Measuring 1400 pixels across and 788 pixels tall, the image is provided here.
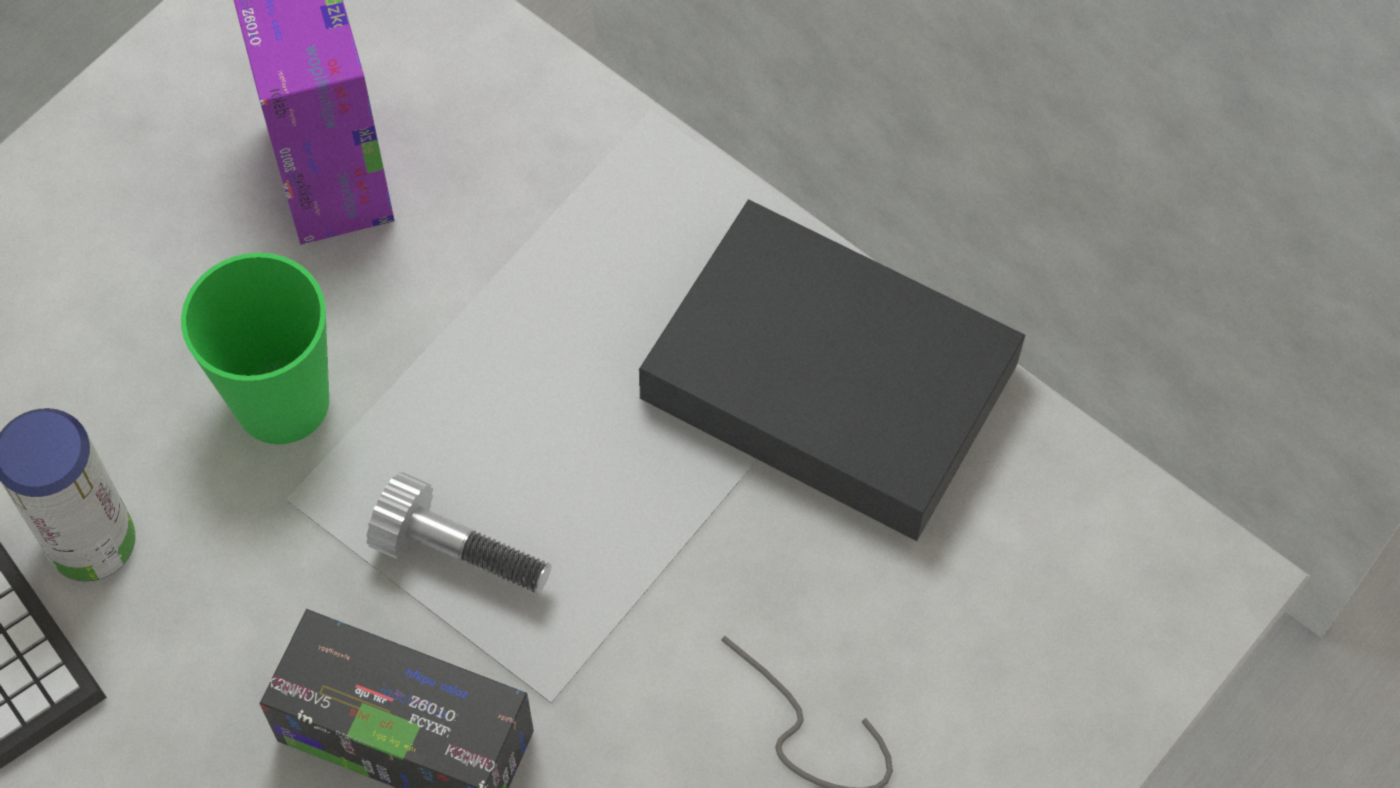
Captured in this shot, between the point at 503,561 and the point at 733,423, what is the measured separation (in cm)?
16.0

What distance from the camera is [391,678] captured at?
135.1cm

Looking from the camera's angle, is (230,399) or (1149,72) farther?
(1149,72)

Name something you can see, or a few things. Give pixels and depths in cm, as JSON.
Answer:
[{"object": "bolt", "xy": [416, 522], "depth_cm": 142.8}, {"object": "can", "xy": [65, 494], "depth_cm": 133.9}]

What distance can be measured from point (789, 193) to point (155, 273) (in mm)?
800

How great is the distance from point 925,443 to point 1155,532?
152 mm

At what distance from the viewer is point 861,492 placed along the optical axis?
1.443 metres

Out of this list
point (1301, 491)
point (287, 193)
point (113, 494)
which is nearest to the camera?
point (113, 494)

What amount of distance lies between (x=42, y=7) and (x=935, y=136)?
0.962 metres

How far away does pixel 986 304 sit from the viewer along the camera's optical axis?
6.908 feet

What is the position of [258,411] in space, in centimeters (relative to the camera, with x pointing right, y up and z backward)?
(-25.7, -1.0, -143.1)

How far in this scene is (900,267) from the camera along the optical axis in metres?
2.166

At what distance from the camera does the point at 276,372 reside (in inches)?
54.46

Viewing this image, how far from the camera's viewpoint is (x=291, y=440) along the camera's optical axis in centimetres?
148.5

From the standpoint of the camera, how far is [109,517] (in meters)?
1.399

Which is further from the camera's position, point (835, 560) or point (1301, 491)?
point (1301, 491)

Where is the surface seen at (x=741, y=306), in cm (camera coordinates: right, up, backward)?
(2.5, 5.3, -148.1)

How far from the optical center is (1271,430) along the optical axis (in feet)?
6.334
